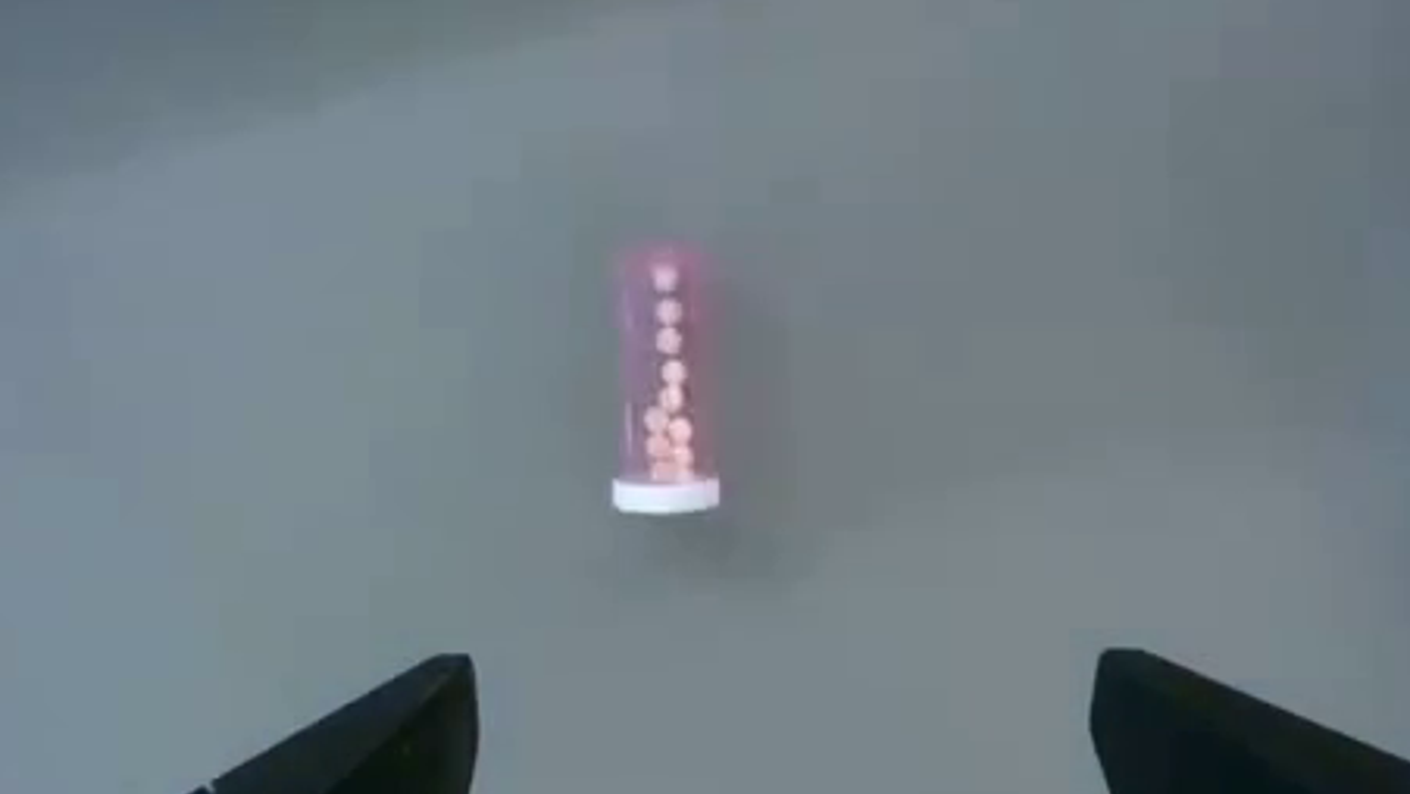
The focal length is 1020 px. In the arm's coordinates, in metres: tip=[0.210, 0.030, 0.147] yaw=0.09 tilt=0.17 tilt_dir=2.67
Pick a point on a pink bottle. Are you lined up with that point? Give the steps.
Pink bottle: pixel (667, 382)
Spot straight below the gripper: (848, 454)
Offset right in the image ~ -0.045 m
Offset up in the image ~ 0.018 m
Image right, in the arm's axes = (cos(yaw), sin(yaw)) = (cos(0.09), sin(0.09)) = (0.996, 0.090)
Image up, in the arm's axes = (-sin(yaw), cos(yaw)) = (-0.090, 0.996)
Move = offset right * image right + offset up * image up = -0.045 * (0.996, 0.090) + 0.018 * (-0.090, 0.996) = (-0.046, 0.014) m
Goal = tip + move = (0.210, 0.030) + (-0.046, 0.014) = (0.164, 0.044) m
Distance to move = sqrt((-0.046)**2 + 0.014**2) = 0.048 m
Lined up (within 0.02 m)? 0.048 >= 0.02, so no
